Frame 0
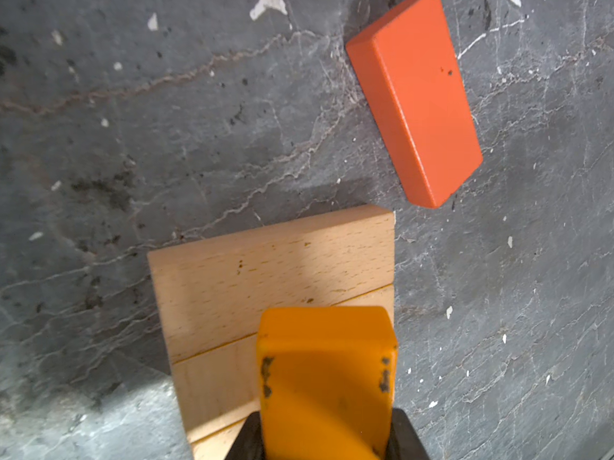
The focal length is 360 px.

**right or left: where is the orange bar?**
Right

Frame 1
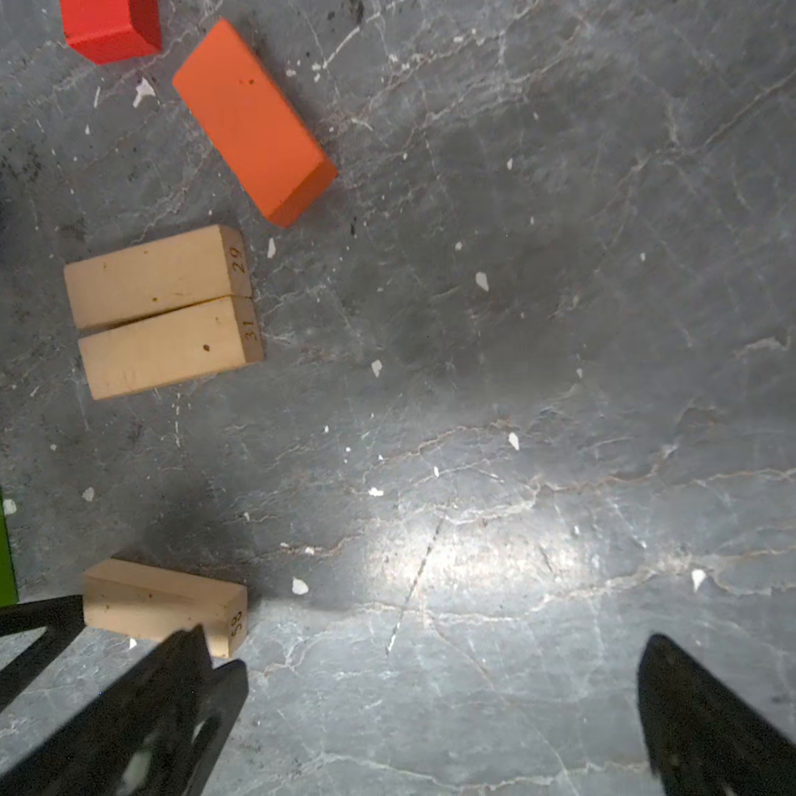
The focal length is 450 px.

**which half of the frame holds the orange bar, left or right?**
Left

